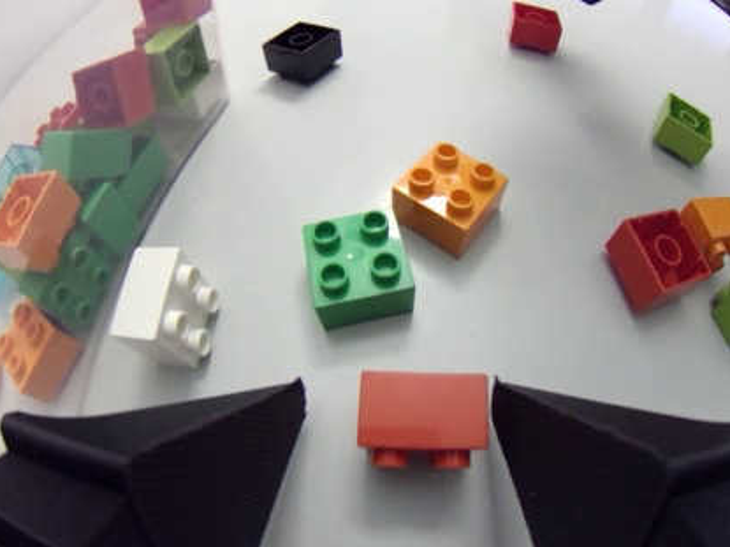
In terms of depth, which comes first from the camera: the oblong red brick located at <423, 417> or the table located at <556, 106>? Answer: The oblong red brick
Compute the real length of the oblong red brick located at <423, 417>. Answer: Approx. 1.2 inches
